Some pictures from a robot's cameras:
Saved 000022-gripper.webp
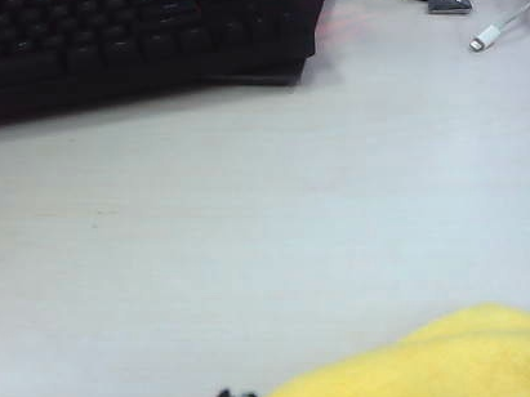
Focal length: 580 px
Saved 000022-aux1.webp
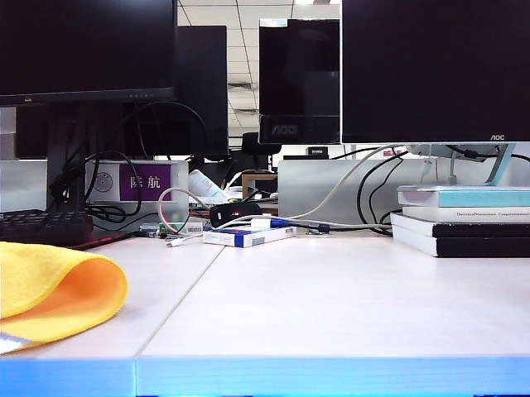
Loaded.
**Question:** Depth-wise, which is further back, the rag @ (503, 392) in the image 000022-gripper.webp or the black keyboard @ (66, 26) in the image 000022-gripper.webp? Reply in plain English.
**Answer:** It would be the black keyboard.

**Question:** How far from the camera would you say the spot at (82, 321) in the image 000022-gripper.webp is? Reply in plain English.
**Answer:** Approximately 10.5 inches.

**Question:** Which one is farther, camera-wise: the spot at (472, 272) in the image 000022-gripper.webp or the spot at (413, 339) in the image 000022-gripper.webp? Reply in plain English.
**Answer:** The spot at (472, 272) in the image 000022-gripper.webp is the farther one.

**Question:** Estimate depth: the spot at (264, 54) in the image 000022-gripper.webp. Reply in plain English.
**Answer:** Depth: 15.6 inches.

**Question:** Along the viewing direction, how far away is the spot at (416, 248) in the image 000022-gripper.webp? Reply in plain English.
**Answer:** About 11.3 inches from the camera.

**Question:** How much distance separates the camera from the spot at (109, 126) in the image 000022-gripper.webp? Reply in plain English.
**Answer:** Roughly 15.2 inches.

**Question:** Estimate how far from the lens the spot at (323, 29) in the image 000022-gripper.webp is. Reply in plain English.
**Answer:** The depth is 19.1 inches.

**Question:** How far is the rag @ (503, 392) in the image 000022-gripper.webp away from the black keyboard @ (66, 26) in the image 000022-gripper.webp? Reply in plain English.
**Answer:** Looks like 13.5 inches.

